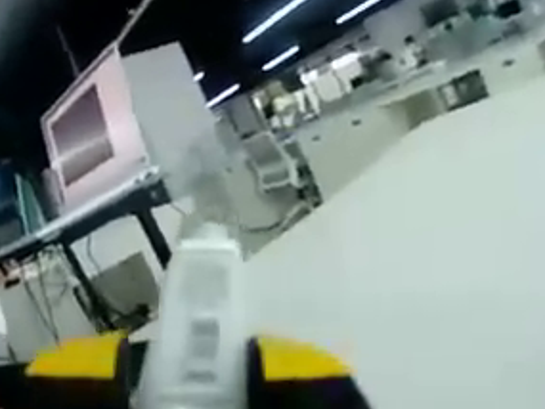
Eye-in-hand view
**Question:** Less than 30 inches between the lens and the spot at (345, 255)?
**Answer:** yes

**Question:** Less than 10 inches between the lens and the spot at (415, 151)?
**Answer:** no

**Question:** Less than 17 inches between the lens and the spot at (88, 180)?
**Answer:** no

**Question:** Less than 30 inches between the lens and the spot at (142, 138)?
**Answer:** yes

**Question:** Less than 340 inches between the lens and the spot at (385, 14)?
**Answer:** yes

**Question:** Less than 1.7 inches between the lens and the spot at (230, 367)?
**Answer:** no

